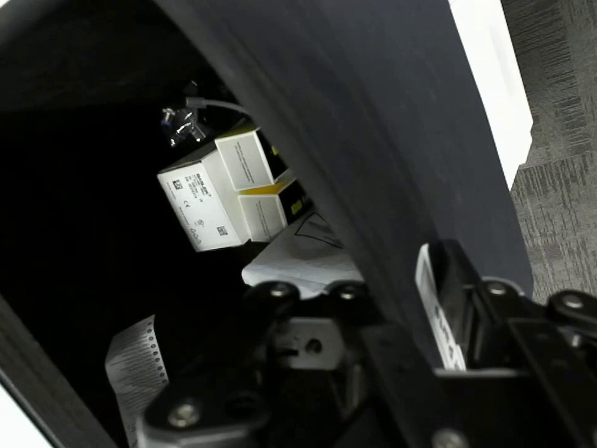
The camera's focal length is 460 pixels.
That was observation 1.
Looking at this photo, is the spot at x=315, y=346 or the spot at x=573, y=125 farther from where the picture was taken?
The spot at x=573, y=125.
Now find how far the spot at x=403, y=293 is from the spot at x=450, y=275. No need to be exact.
Roughly 23mm.
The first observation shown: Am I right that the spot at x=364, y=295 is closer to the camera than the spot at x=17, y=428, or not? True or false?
True.
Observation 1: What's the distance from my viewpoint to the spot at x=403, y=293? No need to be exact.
Roughly 133mm.
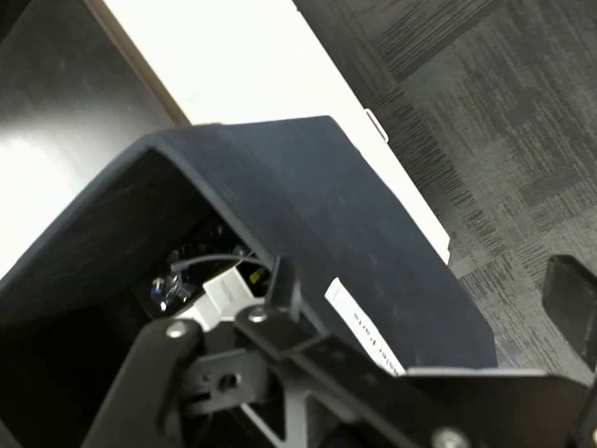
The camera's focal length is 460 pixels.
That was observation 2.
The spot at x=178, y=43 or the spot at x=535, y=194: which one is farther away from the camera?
The spot at x=535, y=194.
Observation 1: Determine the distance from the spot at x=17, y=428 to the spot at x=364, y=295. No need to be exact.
Roughly 164mm.
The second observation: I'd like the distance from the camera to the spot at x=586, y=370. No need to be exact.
Roughly 1399mm.
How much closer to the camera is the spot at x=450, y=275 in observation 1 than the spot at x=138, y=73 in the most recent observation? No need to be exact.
445mm.
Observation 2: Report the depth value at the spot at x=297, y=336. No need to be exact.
Roughly 106mm.
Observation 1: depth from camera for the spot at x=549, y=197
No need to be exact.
Roughly 1301mm.
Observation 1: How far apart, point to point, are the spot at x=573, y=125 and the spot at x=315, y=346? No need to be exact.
Roughly 1340mm.
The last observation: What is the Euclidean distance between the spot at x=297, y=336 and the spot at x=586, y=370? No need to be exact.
Roughly 1654mm.
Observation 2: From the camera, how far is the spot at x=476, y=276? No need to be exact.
Roughly 1446mm.
